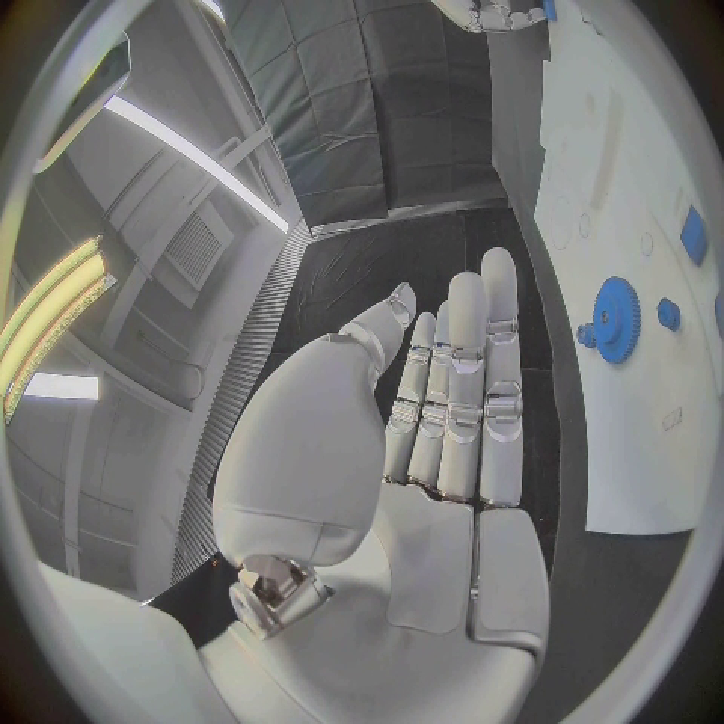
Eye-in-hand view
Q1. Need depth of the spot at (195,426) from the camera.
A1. 150.3 cm

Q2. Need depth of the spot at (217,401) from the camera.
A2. 141.7 cm

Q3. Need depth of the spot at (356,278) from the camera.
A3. 107.8 cm

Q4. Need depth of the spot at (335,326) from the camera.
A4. 102.2 cm

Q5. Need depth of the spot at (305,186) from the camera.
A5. 99.8 cm

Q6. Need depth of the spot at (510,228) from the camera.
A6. 78.7 cm

